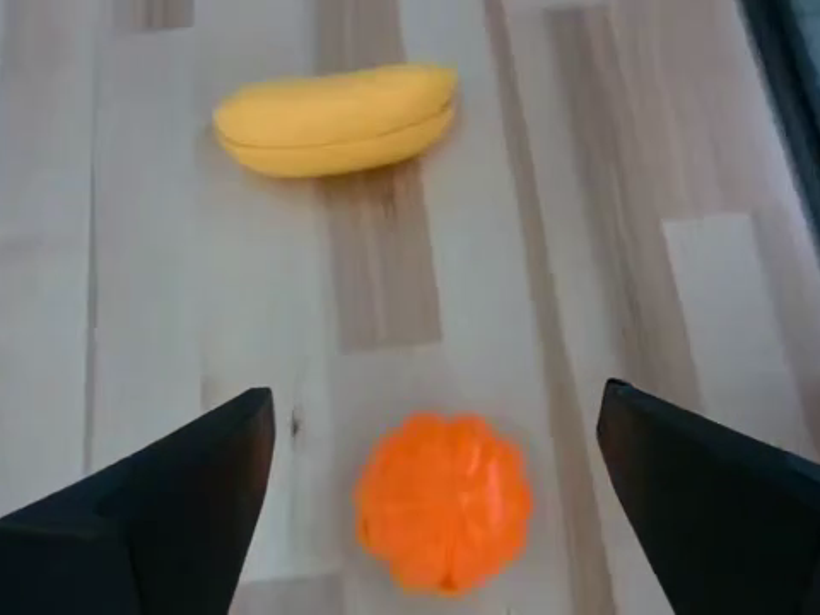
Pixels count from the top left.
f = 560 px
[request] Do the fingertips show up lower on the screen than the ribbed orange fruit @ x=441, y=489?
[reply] no
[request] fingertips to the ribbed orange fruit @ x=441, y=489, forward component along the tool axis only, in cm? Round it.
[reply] 3 cm
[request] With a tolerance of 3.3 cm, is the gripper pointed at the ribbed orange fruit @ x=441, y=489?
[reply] no
